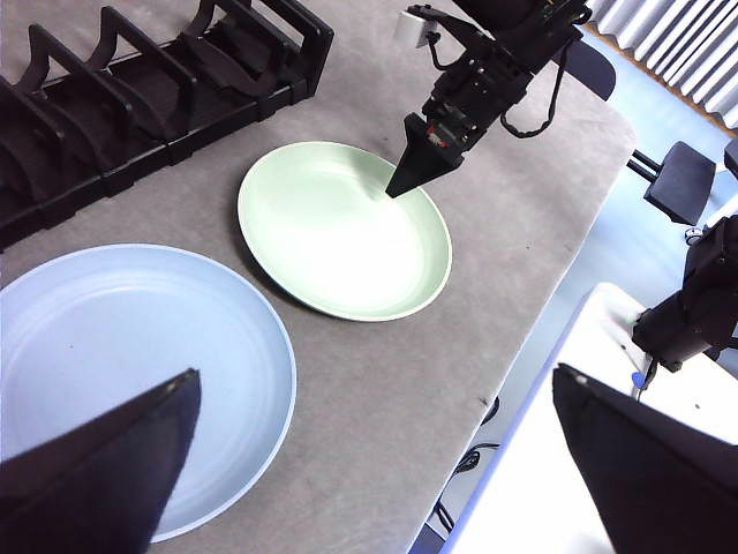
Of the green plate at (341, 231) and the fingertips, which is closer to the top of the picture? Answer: the green plate at (341, 231)
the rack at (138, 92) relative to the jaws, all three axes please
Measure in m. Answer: 0.216 left, then 0.062 up, then 0.389 forward
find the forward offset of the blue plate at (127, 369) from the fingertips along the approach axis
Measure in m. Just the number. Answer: 0.192
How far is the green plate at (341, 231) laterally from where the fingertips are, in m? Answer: 0.034 left
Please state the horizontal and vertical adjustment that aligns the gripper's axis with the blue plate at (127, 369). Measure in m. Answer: 0.167 left, then 0.109 down
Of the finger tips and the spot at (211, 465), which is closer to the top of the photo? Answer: the finger tips
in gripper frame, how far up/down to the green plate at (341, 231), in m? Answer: 0.058 down
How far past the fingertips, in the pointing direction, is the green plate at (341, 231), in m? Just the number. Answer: 0.357
